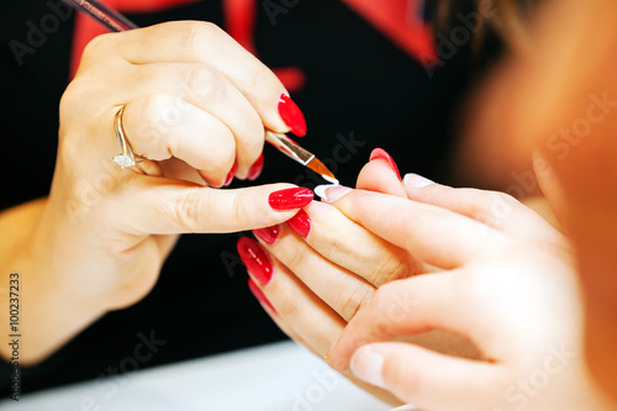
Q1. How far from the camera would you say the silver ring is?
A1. 10.3 inches

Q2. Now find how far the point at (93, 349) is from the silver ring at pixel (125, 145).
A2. 6.1 inches

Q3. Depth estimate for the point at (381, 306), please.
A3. 9.6 inches

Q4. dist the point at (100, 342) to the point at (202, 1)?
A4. 6.7 inches

